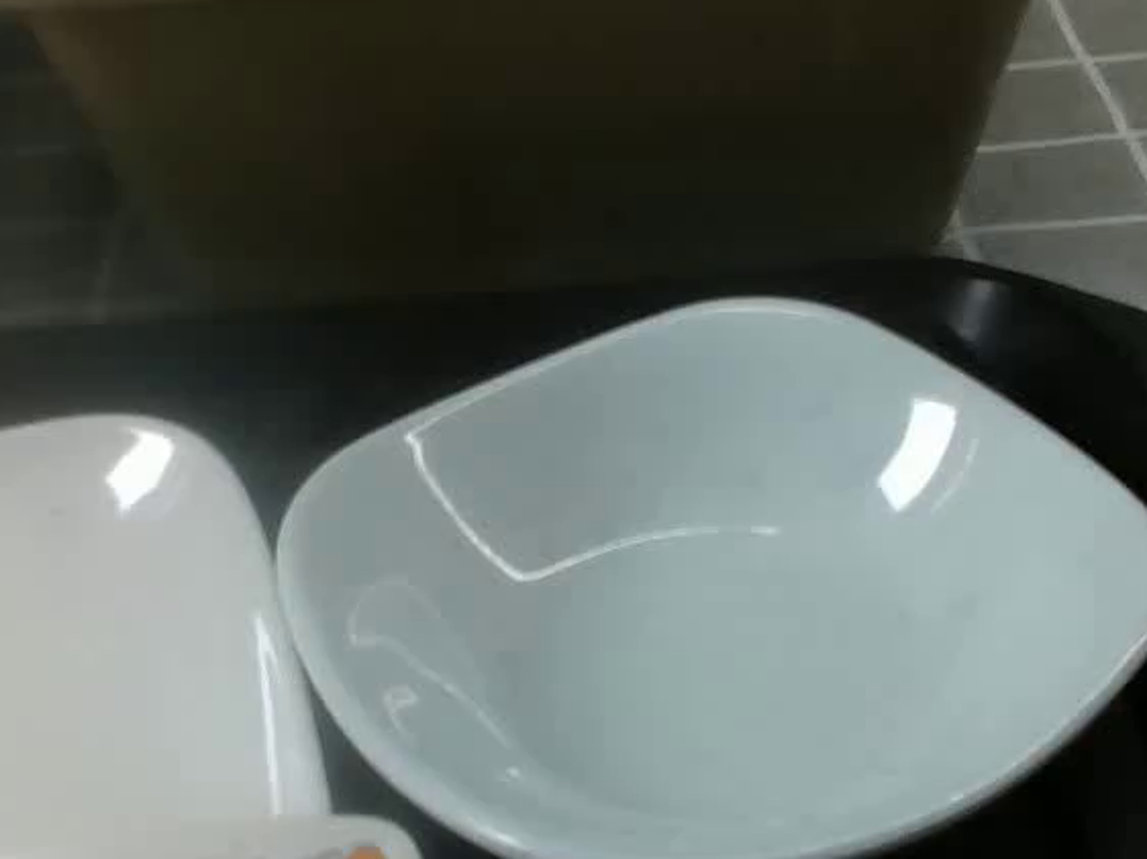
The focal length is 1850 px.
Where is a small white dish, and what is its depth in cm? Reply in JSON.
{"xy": [719, 590], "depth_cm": 31.8}
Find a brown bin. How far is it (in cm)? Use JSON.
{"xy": [429, 96], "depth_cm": 33.3}
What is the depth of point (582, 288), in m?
0.36
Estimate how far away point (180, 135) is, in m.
0.34
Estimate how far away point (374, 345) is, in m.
0.36
